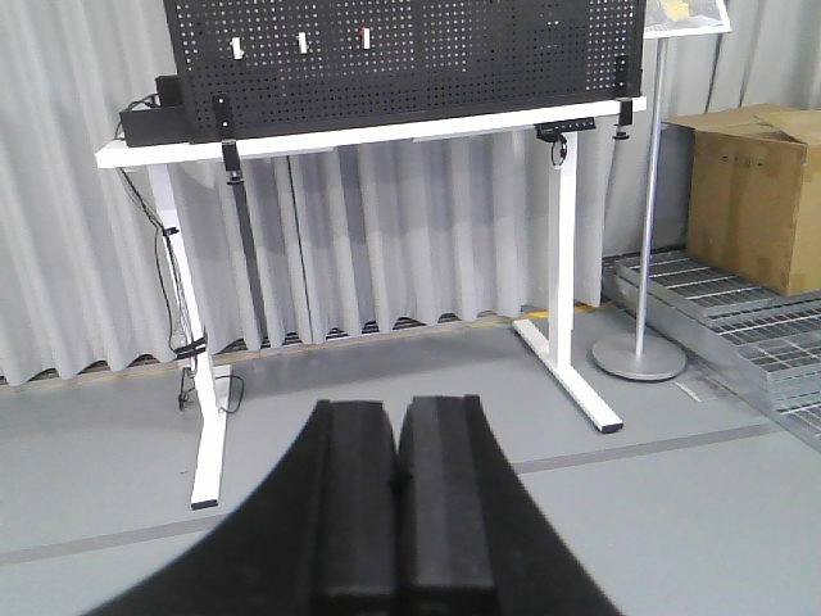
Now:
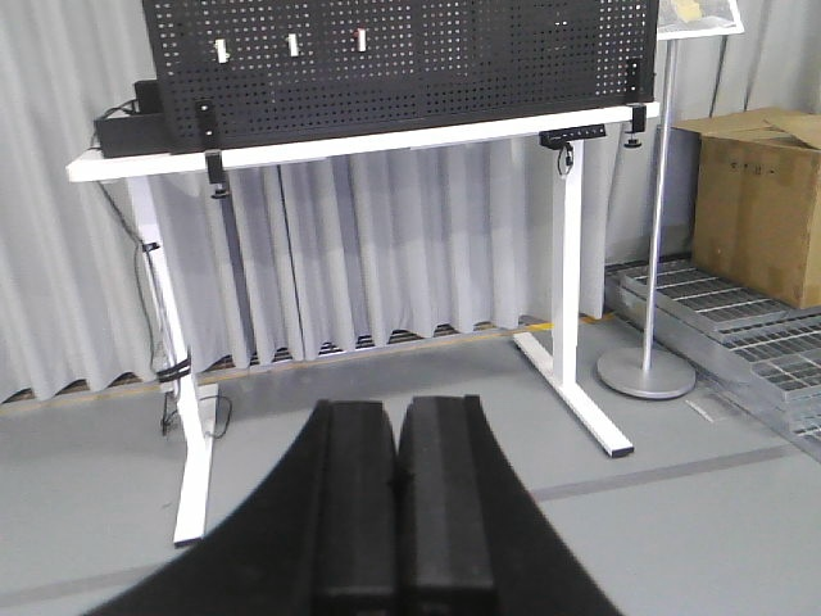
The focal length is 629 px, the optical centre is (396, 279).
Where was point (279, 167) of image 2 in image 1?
[289, 158]
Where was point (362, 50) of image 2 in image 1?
[366, 48]
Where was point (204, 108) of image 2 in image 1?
[221, 101]
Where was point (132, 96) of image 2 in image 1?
[153, 91]
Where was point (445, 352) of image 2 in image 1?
[448, 338]
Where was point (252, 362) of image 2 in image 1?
[263, 345]
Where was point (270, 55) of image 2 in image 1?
[281, 52]
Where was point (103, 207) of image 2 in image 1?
[125, 194]
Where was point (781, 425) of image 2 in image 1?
[765, 405]
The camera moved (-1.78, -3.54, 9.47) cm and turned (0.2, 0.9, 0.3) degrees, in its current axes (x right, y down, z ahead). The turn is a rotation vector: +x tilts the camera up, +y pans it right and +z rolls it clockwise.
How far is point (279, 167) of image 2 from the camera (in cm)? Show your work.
Match in image 1: (289, 158)
Lens distortion: small
With the camera's turn undone = (289, 158) rotated by (-0.2, -0.9, -0.3) degrees = (278, 161)
Disparity in y = 161 - 167 = -6 px, too small to triangulate
Estimated depth ≈ 183.9 cm
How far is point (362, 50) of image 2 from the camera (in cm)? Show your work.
Match in image 1: (366, 48)
Lens distortion: small
With the camera's turn undone = (366, 48) rotated by (-0.2, -0.9, -0.3) degrees = (355, 50)
Disparity in x = 355 - 362 = -7 px, too small to triangulate
Estimated depth ≈ 115.6 cm
